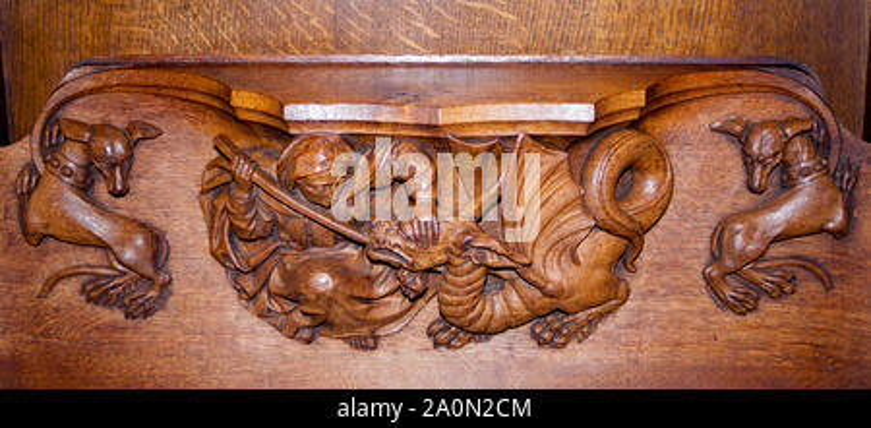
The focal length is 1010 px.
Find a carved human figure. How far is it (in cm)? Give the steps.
Position in the image: (302, 248)
Edge pixels: (223, 159), (382, 336)
Apparent span = sqrt((382 - 223)^2 + (336 - 159)^2) = 238 px
Actual span: about 17.0 cm
Distance = focal length * actual span / apparent span = 1010 * 17.0 / 238 = 72.1 cm
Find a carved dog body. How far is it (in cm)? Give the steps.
Position in the image: (91, 219)
Edge pixels: (59, 121), (136, 316)
Apparent span = sqrt((136 - 59)^2 + (316 - 121)^2) = 210 px
Actual span: about 15.0 cm
Distance = focal length * actual span / apparent span = 1010 * 15.0 / 210 = 72.1 cm
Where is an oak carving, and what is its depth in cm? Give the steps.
Position in the image: (451, 215)
Edge pixels: (22, 198), (846, 198)
Apparent span = 846 - 22 = 824 px
Actual span: about 58.2 cm
Distance = focal length * actual span / apparent span = 1010 * 58.2 / 824 = 71.3 cm
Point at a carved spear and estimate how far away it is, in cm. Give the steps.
Position in the image: (289, 198)
Edge pixels: (215, 144), (364, 244)
Apparent span = sqrt((364 - 215)^2 + (244 - 144)^2) = 179 px
Actual span: about 12.6 cm
Distance = focal length * actual span / apparent span = 1010 * 12.6 / 179 = 71.1 cm
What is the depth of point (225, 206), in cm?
72.0
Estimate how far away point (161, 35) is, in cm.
80.9
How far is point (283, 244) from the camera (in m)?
0.726
